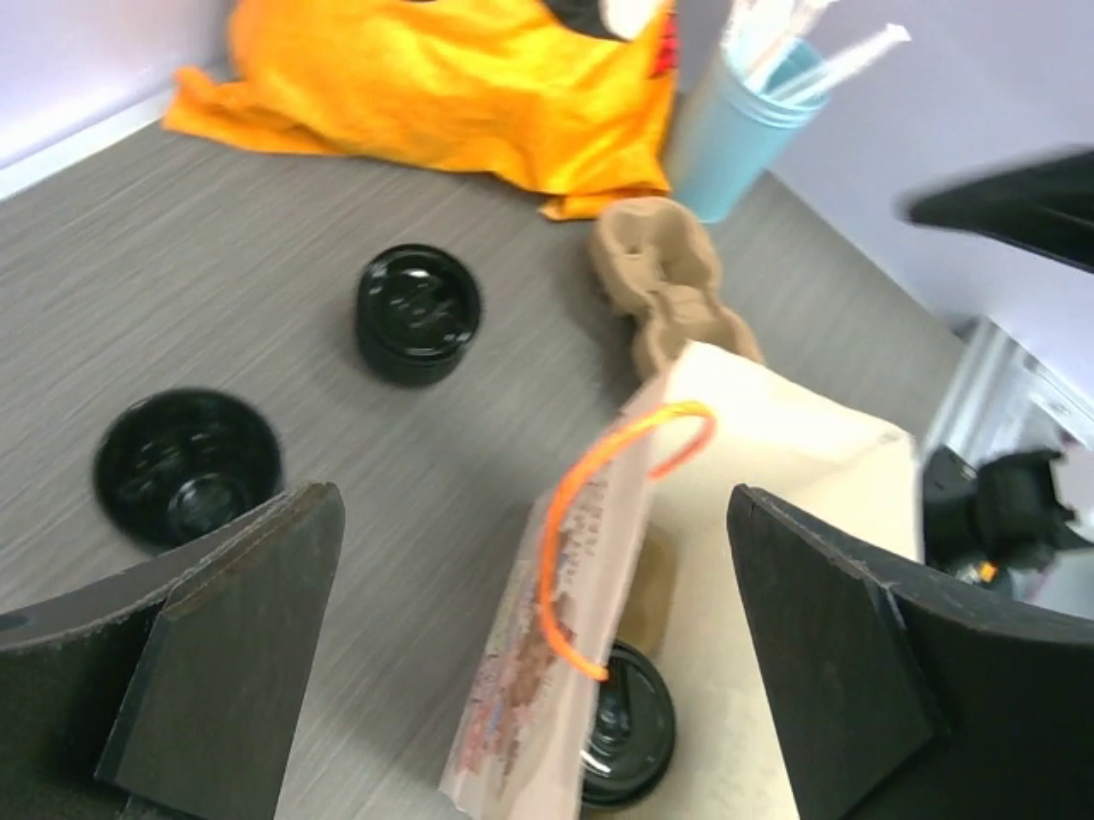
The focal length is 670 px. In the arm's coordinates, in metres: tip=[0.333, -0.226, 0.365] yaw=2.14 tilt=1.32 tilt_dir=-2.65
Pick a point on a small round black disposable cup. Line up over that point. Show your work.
Small round black disposable cup: pixel (188, 460)
Where the gripper would land: (392, 646)
Gap right in the picture ~ -0.135 m
Gap up in the picture ~ 0.096 m
Picture right, in the arm's axes = (cos(yaw), sin(yaw)) = (cos(2.14), sin(2.14)) = (-0.539, 0.842)
Picture up, in the arm's axes = (-sin(yaw), cos(yaw)) = (-0.842, -0.539)
Move = gap right * picture right + gap up * picture up = -0.135 * (-0.539, 0.842) + 0.096 * (-0.842, -0.539) = (-0.008, -0.165) m
New position = tip + move = (0.333, -0.226) + (-0.008, -0.165) = (0.325, -0.391) m
Length of the move = sqrt((-0.008)**2 + (-0.165)**2) = 0.165 m
Lined up before the move (within 0.02 m)? 0.165 >= 0.02, so no
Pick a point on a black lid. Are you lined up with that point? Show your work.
Black lid: pixel (633, 735)
Where the gripper would land: (392, 646)
Gap right in the picture ~ 0.119 m
Gap up in the picture ~ -0.053 m
Picture right, in the arm's axes = (cos(yaw), sin(yaw)) = (cos(2.14), sin(2.14)) = (-0.539, 0.842)
Picture up, in the arm's axes = (-sin(yaw), cos(yaw)) = (-0.842, -0.539)
Move = gap right * picture right + gap up * picture up = 0.119 * (-0.539, 0.842) + (-0.053) * (-0.842, -0.539) = (-0.020, 0.129) m
New position = tip + move = (0.333, -0.226) + (-0.020, 0.129) = (0.313, -0.097) m
Length of the move = sqrt((-0.020)**2 + 0.129**2) = 0.131 m
Lined up (within 0.02 m)? 0.131 >= 0.02, so no
